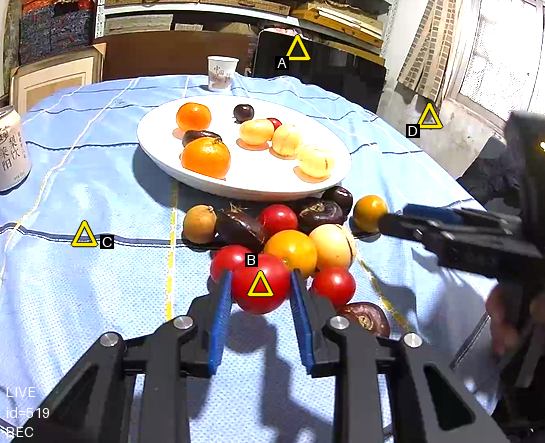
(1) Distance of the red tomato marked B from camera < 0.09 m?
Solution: Nope.
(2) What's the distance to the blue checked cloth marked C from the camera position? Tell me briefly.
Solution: Approximately 0.156 m.
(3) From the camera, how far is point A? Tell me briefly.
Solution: 1.159 m, roughly.
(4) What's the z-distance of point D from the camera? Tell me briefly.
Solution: Roughly 1.290 m from the viewpoint.
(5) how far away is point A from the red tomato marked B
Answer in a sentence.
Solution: That's roughly 1.482 m.
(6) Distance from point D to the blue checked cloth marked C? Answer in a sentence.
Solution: My estimate is 1.810 m.
